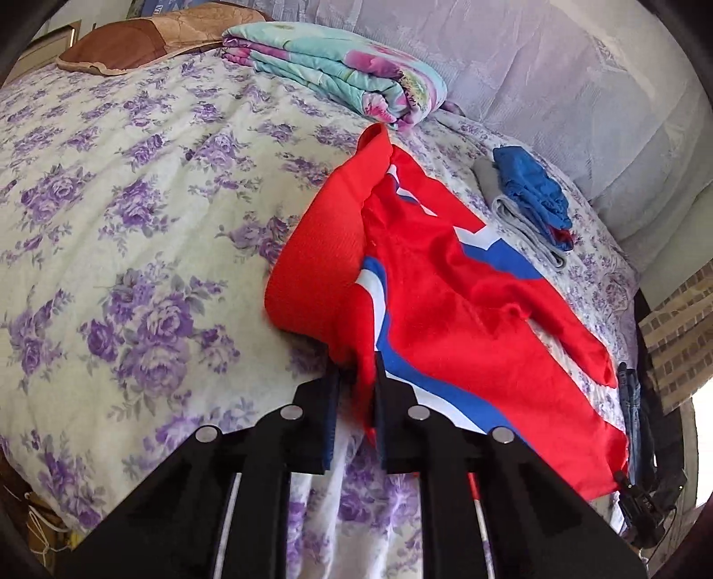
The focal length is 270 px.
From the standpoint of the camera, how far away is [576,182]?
0.60m

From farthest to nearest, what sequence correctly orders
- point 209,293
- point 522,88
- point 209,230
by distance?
1. point 522,88
2. point 209,230
3. point 209,293

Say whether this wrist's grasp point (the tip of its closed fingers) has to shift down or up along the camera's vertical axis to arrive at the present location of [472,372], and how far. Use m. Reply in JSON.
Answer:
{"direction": "down", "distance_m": 0.022}

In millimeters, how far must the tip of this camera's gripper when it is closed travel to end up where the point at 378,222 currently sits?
119

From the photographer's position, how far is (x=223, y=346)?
111mm

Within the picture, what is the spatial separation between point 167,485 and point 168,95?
37.3 centimetres

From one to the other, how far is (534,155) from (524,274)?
0.56 meters

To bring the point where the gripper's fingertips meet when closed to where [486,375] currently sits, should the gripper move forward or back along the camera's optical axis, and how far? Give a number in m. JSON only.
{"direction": "forward", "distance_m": 0.053}

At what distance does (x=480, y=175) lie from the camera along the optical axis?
19.26 inches

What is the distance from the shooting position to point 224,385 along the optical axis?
102 mm

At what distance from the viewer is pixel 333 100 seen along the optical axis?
38.1cm

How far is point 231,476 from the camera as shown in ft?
0.20

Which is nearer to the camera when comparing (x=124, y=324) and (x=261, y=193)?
(x=124, y=324)

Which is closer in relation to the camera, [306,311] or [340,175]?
[306,311]

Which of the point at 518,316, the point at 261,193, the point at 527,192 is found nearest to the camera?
the point at 261,193

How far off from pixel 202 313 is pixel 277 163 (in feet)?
0.52

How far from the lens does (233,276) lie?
0.13 meters

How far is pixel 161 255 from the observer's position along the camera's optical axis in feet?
0.39

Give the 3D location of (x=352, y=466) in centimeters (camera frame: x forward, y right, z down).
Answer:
(12.1, 0.0, 8.9)

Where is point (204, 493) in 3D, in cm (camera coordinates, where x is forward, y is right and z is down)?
(4.5, -3.6, 4.8)

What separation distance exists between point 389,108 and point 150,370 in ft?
1.53

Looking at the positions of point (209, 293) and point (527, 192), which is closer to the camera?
point (209, 293)

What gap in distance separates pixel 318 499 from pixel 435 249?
20.7cm

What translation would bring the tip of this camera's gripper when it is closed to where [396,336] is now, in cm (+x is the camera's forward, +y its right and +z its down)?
(3.3, 2.6, -0.9)

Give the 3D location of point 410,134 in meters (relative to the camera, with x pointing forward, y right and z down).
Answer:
(0.415, 0.099, -0.277)

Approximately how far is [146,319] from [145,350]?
1.5cm

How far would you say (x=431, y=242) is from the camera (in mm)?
233
